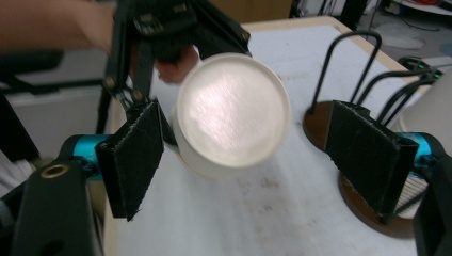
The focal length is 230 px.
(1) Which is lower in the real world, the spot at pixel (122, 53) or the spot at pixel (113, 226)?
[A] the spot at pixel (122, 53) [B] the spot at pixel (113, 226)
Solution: B
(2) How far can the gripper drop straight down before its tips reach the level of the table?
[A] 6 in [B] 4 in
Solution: A
